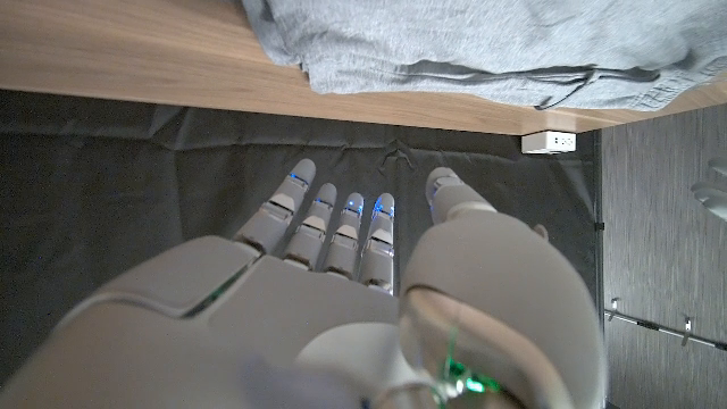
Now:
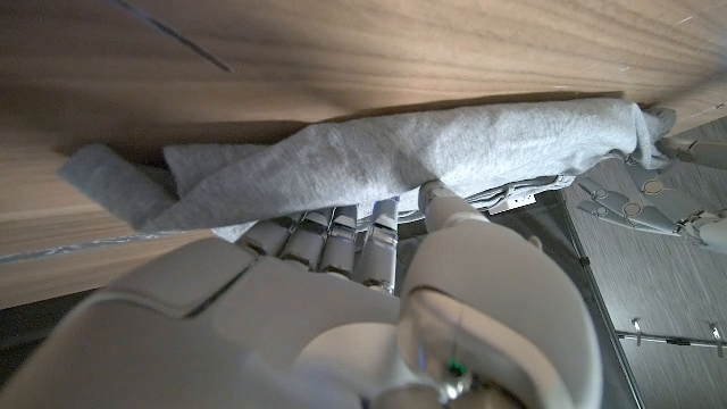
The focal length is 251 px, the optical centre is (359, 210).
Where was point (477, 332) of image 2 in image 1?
moved
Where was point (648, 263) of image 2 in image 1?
[652, 252]
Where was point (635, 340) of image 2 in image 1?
[608, 316]
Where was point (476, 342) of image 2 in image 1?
moved
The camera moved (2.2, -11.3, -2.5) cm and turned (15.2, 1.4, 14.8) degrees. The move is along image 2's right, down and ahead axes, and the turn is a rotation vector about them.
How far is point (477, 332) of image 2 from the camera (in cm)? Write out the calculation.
Match in image 1: it moved, so can't triangulate
Estimated depth ≈ 4.8 cm
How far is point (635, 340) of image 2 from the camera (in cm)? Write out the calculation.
Match in image 1: (608, 316)
Lens distortion: small, but non-square pixels can throw off triangulation
Estimated depth ≈ 143.8 cm
